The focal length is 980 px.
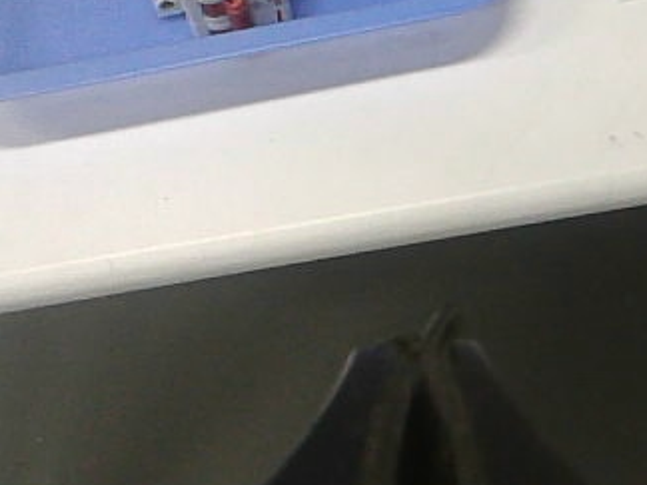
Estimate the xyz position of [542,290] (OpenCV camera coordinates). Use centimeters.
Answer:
(26.0, 5.7, 115.1)

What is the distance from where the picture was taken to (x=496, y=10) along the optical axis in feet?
1.423

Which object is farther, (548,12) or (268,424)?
(268,424)

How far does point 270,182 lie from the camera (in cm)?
40.7

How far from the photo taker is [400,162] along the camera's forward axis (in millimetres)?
403

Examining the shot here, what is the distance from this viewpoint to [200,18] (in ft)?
1.379

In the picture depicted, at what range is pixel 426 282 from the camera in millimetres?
1178

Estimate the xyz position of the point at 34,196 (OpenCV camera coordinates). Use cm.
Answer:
(-11.8, -1.9, 41.7)

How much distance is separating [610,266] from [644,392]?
15.2 cm

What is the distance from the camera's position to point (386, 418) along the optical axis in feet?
0.327

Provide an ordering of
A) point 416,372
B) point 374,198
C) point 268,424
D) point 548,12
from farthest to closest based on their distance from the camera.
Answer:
point 268,424 → point 548,12 → point 374,198 → point 416,372

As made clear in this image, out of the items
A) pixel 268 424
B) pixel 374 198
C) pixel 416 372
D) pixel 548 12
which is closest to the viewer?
pixel 416 372

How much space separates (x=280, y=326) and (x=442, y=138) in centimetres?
81.1

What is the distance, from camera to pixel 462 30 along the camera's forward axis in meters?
0.431

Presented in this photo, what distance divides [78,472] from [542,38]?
2.998 feet

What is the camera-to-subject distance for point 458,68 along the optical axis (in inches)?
16.62

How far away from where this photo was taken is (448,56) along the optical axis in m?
0.424

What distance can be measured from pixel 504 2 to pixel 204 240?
0.173 m

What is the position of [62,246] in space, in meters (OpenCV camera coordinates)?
(-0.103, 0.001, 0.405)

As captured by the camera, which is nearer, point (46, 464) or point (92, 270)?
point (92, 270)

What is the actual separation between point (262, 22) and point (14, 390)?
3.026 ft

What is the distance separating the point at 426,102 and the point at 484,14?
0.055m

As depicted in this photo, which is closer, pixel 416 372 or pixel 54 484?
pixel 416 372
